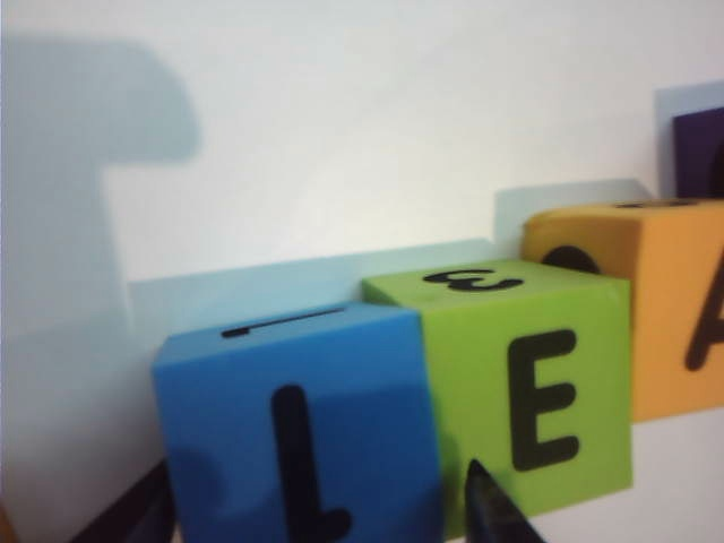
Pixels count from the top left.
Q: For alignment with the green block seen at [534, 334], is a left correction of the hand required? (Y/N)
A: N
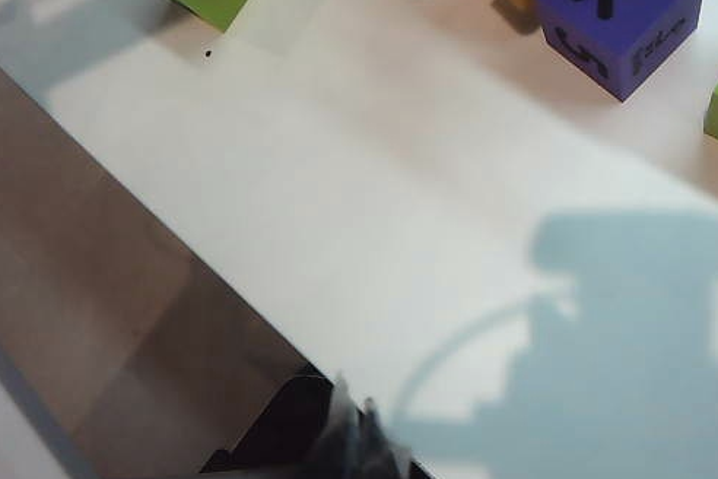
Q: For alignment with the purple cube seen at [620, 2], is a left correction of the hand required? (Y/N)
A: N
